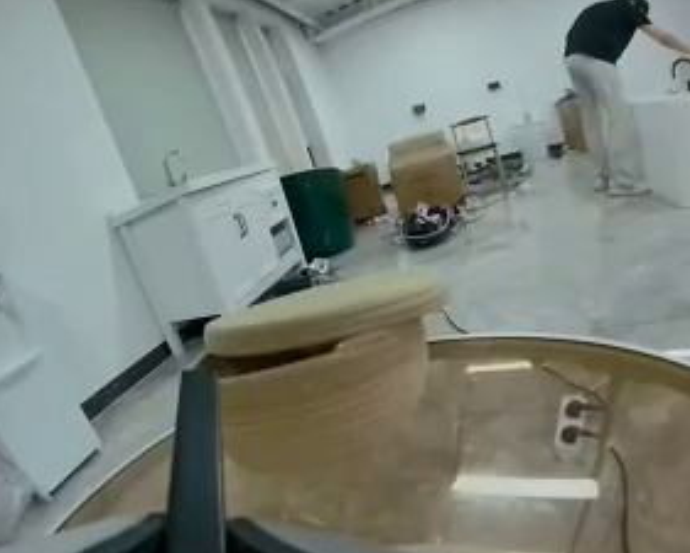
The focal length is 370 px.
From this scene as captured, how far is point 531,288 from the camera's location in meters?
1.621

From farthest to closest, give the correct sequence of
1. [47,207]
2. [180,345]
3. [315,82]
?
[315,82] → [180,345] → [47,207]

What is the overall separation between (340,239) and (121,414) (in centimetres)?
208.9

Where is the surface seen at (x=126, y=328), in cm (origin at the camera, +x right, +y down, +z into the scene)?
(-103.9, 23.5, 157.4)

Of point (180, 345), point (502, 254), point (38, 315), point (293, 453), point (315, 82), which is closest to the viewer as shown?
point (293, 453)

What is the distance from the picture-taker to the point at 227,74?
120.53 inches

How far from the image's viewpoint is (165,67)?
2.487m

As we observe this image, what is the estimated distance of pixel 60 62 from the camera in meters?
1.434

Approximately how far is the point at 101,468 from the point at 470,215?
10.015 ft

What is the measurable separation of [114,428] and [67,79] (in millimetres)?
1766

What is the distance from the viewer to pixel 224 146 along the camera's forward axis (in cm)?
306.5

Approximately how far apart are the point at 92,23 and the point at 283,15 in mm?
3478

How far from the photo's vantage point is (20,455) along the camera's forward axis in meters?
0.742

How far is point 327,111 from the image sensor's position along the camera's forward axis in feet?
17.251

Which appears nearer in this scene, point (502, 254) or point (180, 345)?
point (180, 345)

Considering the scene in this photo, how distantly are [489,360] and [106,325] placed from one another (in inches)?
64.23

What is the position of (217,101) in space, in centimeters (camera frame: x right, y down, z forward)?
(-102.2, -158.6, 310.1)

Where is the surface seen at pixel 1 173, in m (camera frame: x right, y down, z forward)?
(-1.327, -0.497, 1.072)

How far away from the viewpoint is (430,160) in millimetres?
3501

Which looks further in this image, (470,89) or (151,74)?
(470,89)

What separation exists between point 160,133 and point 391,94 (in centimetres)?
439.5

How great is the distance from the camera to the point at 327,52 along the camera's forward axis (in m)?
5.731

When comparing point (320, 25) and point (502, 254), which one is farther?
point (320, 25)
